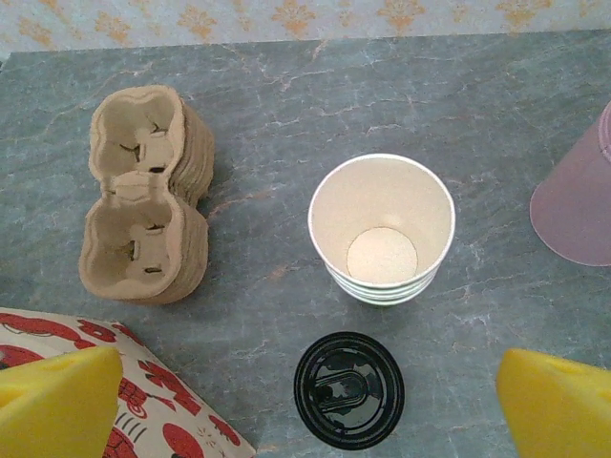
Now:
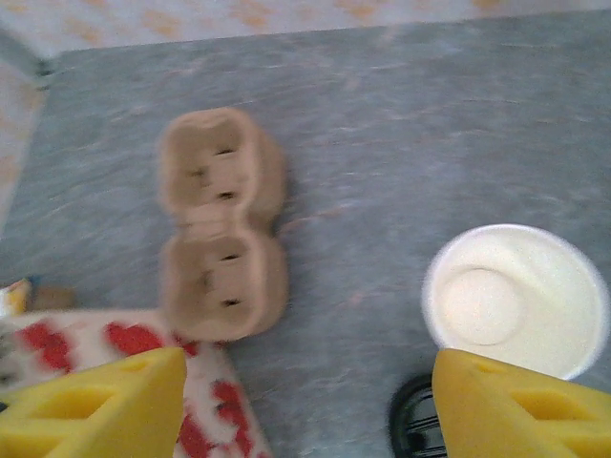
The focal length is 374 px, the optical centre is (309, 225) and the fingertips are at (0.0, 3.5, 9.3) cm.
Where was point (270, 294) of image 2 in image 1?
[189, 257]
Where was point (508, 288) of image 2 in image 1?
[404, 241]
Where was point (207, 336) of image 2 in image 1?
[121, 292]
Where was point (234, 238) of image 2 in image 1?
[156, 202]
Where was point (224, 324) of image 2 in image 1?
[140, 282]
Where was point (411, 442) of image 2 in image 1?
[316, 395]
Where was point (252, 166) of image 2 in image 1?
[179, 135]
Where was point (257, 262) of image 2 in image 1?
[177, 225]
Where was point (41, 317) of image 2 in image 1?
out of view
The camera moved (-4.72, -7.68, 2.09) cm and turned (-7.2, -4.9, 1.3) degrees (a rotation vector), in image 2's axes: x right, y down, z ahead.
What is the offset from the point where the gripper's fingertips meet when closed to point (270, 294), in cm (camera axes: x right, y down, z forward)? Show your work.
In image 1: (189, 257)
Lens distortion: small
Without the rotation = (189, 257) rotated by (7.2, 4.9, -1.3) degrees = (224, 212)
Parallax in y = 212 - 294 = -82 px
Pixels from centre = 212 - 225 = -13 px
Depth = (focal length × move down - pixels from centre × move ahead) / parallax = (374 × (-7.68) - (-13) × 2.09) / (-82) = (-2872.32 - (-27.17)) / (-82) = -2845.15 / (-82) = 34.7 cm
Right of the camera = (x - centre x) × depth / focal length = (270 - 309) × 34.7 / 374 = -3.6 cm
Down from the camera = (y - centre y) × depth / focal length = (294 - 225) × 34.7 / 374 = 6.4 cm
From the fingertips = (right, down, depth) - fingertips = (-3.6, 6.4, 34.7) - (0.0, 3.5, 9.3) = (-3.6, 2.9, 25.4) cm
Between the fingers? no
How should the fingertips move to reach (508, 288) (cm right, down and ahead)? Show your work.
In image 1: (404, 241)
Lens distortion: small
Without the rotation = (404, 241) rotated by (7.2, 4.9, -1.3) degrees = (439, 191)
Parallax in y = 191 - 288 = -97 px
Pixels from centre = 191 - 225 = -34 px
Depth = (focal length × move down - pixels from centre × move ahead) / parallax = (374 × (-7.68) - (-34) × 2.09) / (-97) = (-2872.32 - (-71.06)) / (-97) = -2801.26 / (-97) = 28.9 cm
Right of the camera = (x - centre x) × depth / focal length = (508 - 309) × 28.9 / 374 = 15.4 cm
Down from the camera = (y - centre y) × depth / focal length = (288 - 225) × 28.9 / 374 = 4.9 cm
From the fingertips = (right, down, depth) - fingertips = (15.4, 4.9, 28.9) - (0.0, 3.5, 9.3) = (15.4, 1.4, 19.6) cm
Between the fingers? no
